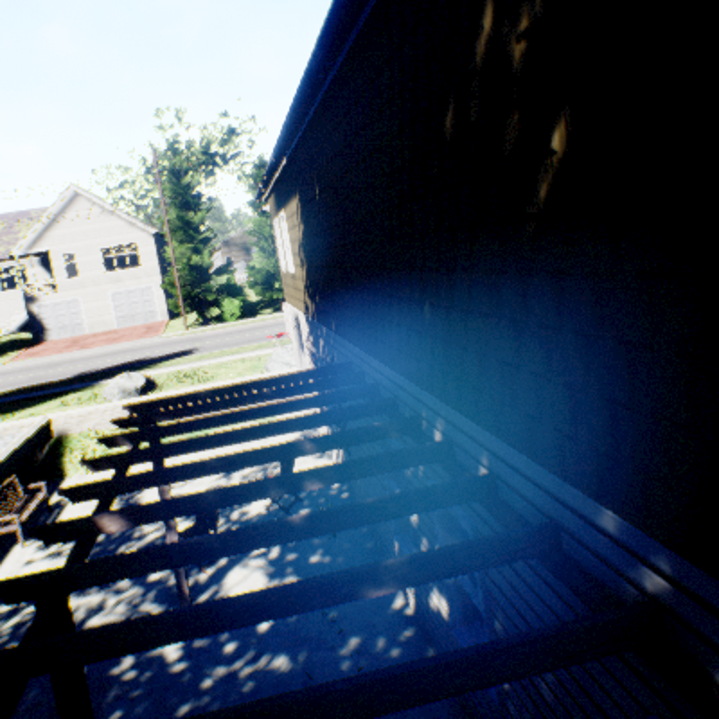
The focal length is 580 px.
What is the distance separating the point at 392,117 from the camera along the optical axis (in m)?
4.80

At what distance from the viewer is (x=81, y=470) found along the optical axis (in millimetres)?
15598

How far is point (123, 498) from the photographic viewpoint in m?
13.4

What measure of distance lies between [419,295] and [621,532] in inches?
104

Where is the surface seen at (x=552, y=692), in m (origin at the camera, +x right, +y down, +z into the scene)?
(1.24, 2.17, 4.22)

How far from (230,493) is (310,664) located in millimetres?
3808

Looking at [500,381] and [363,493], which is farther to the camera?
[363,493]

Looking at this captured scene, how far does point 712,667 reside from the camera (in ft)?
8.51

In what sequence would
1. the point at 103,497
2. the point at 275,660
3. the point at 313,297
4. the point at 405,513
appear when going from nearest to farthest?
1. the point at 405,513
2. the point at 103,497
3. the point at 275,660
4. the point at 313,297

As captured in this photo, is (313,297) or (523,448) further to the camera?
(313,297)

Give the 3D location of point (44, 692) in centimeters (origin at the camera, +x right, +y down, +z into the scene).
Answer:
(-405, 423, 745)

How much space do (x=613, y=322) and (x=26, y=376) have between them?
31.6 meters

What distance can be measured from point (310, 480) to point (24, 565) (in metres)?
8.90

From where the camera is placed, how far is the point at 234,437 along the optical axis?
20.6 feet

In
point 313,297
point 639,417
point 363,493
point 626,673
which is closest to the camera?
point 639,417

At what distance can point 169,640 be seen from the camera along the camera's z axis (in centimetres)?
316

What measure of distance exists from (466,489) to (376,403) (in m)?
2.39

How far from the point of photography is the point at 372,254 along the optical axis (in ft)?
21.0

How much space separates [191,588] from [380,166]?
290 inches

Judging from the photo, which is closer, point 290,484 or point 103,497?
point 290,484

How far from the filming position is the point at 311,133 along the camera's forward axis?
846 centimetres

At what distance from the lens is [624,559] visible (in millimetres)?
3014

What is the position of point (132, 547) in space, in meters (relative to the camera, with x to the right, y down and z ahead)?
(-4.36, 3.54, 10.98)
